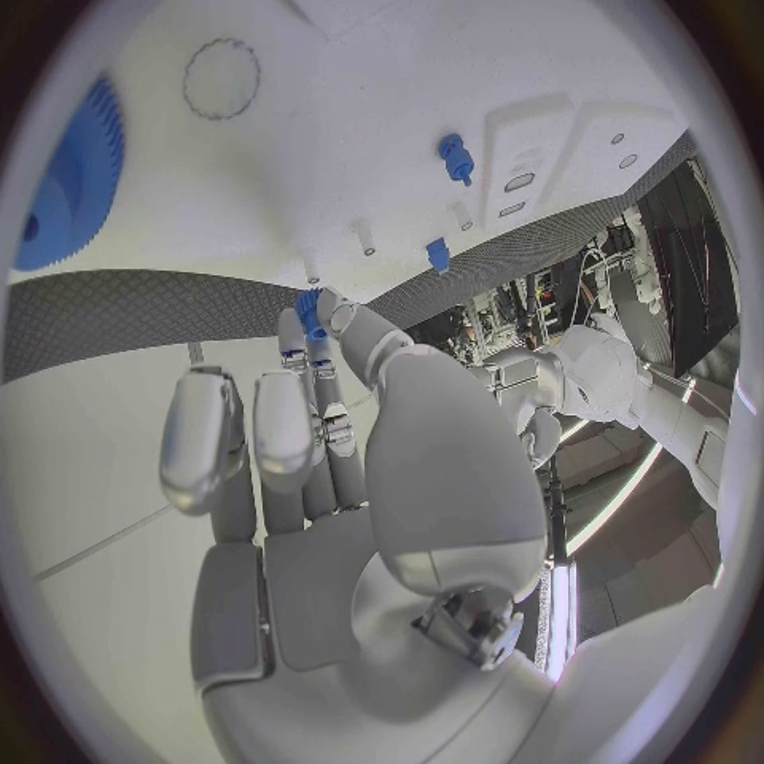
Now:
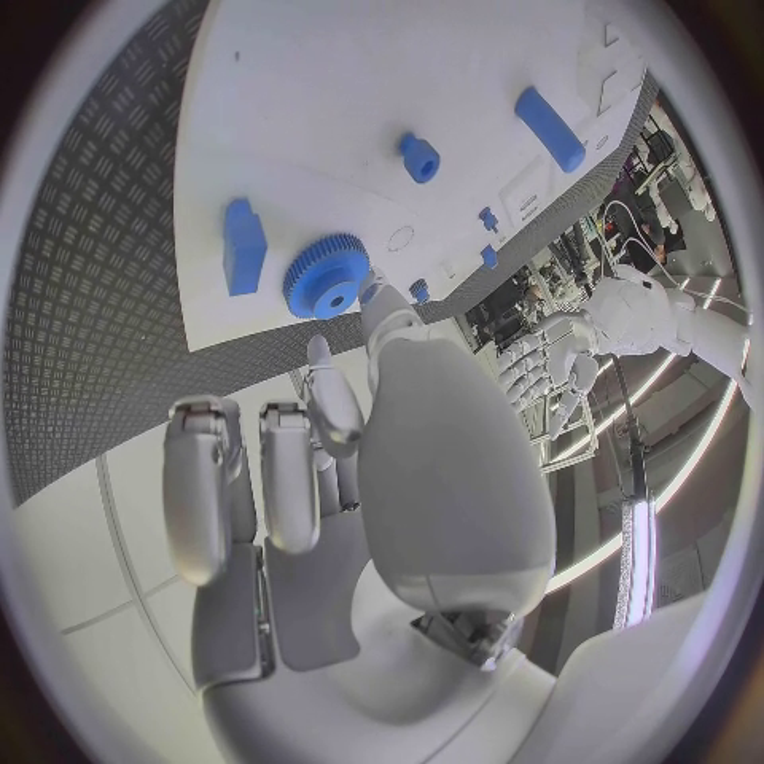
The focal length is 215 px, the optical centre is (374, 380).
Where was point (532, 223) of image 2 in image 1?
[500, 240]
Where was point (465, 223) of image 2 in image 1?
[411, 144]
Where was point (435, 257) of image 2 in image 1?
[339, 200]
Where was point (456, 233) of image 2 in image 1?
[387, 158]
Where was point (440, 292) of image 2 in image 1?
[356, 289]
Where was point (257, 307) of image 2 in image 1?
out of view
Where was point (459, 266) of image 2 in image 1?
[388, 253]
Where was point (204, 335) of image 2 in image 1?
out of view
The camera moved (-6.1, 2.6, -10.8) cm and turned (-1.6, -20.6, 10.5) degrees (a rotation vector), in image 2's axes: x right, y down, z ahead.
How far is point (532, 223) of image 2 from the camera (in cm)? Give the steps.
Same point in image 1: (500, 240)
Lens distortion: too large to triangulate
Depth by eye ~ 26.2 cm
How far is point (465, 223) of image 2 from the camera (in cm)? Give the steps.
Same point in image 1: (411, 144)
Lens distortion: too large to triangulate
Depth by eye ~ 17.4 cm
